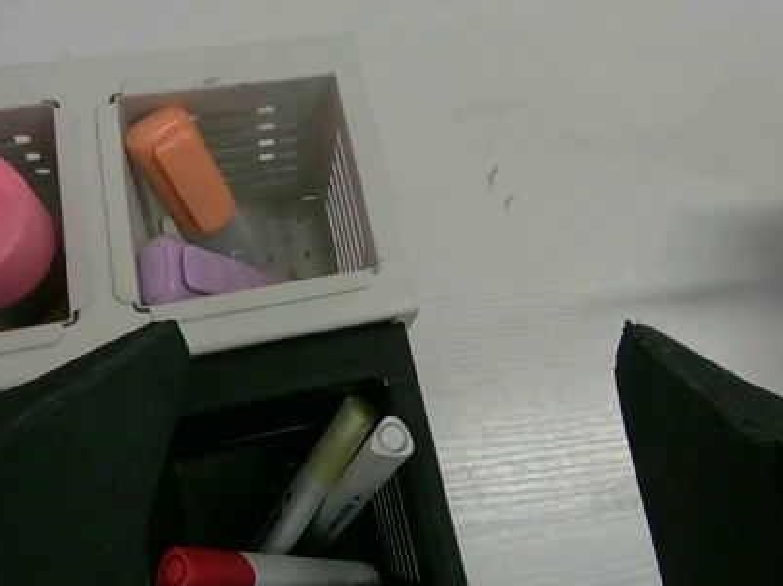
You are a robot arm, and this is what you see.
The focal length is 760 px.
If you faced the camera, which of your ears, left or right, would be nearer to the red-capped marker near (191, 573)?
Answer: right
Suppose the white marker near (388, 448) gets towed away from the red-capped marker near (191, 573). Which side of the white marker near (388, 448) is at the back, right or left?
Answer: left
After applying np.flipud to the image, which would appear lower, the red-capped marker near (191, 573) or the white marker near (388, 448)?
Answer: the white marker
Is the part of the black organizer near (251, 409) lost if only the left half of the frame is kept?
Answer: no
